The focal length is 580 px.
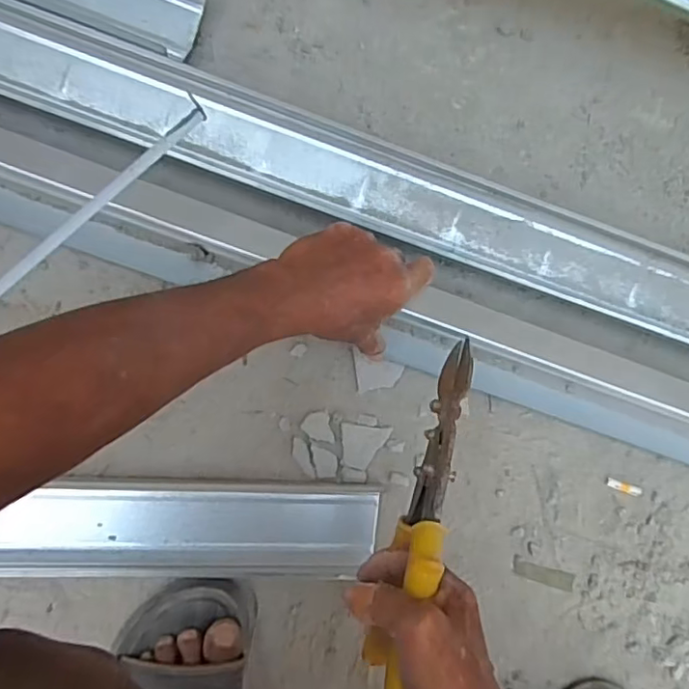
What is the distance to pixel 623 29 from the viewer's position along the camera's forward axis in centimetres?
56.0

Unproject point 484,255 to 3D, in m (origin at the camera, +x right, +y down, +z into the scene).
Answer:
(0.130, -0.083, 0.524)

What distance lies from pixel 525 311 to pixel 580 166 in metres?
0.157

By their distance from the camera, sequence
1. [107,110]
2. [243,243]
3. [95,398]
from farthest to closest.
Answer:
1. [107,110]
2. [243,243]
3. [95,398]

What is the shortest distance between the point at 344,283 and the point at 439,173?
17.8cm

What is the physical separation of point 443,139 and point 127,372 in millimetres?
390

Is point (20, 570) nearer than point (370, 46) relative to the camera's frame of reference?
Yes

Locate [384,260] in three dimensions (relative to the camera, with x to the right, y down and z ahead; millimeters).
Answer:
(30, -63, 425)

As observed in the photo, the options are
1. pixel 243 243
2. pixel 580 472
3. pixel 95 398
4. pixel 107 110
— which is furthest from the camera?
pixel 580 472

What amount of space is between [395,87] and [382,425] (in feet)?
1.053

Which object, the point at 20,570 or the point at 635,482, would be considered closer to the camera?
the point at 20,570

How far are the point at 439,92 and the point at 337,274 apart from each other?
0.257m

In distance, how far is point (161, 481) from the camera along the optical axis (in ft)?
1.737

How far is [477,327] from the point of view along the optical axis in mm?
483

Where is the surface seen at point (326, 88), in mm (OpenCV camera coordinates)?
(-16, -242, 538)

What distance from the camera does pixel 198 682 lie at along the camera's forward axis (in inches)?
18.93

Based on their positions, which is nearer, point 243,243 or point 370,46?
point 243,243

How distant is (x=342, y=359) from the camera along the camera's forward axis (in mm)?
538

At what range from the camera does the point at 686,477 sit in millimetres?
560

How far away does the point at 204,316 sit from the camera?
32.8 centimetres

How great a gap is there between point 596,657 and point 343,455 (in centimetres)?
30.7

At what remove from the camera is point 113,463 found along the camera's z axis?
52.2 centimetres

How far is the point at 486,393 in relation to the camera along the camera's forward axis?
541 mm
